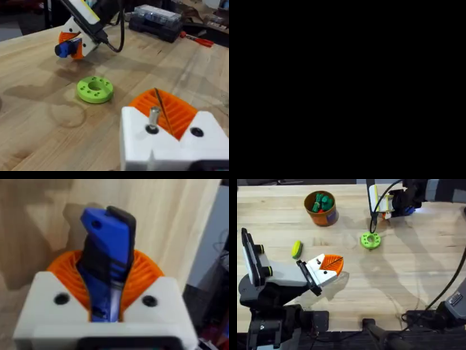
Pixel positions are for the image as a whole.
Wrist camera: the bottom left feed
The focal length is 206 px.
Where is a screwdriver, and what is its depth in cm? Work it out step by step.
Position in the image: (105, 254)
Endpoints: (78, 261), (130, 266)
Apparent size = sqrt((130 - 78)^2 + (266 - 261)^2) = 52 px
Physical size ≈ 4.4 cm
Distance = focal length * physical size / apparent size = 206 * 4.4 / 52 = 17.4 cm
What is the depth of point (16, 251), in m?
0.174
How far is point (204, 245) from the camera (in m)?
0.947
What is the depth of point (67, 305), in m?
0.127
